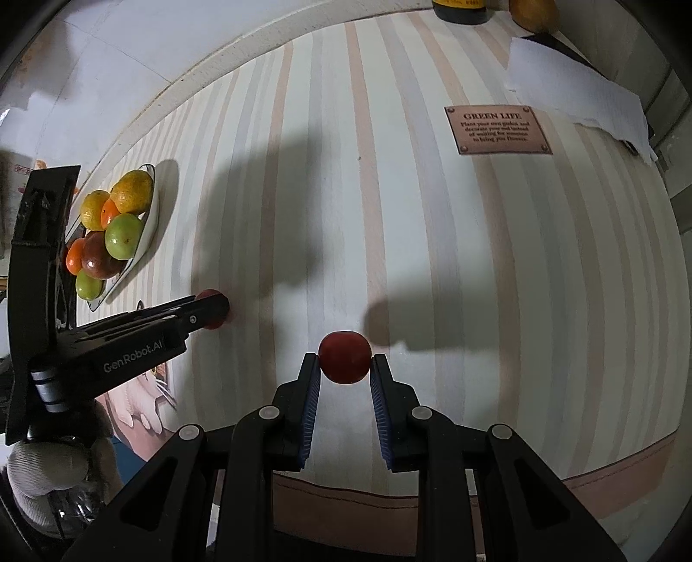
The physical width of the small red fruit at column 344, row 354 comes out to 2.2 cm.
The camera sees the small red fruit at column 344, row 354 at a depth of 11.0 cm.
The actual distance between the small card at column 484, row 129 and the small red fruit at column 344, row 354 is close to 17.7 cm.
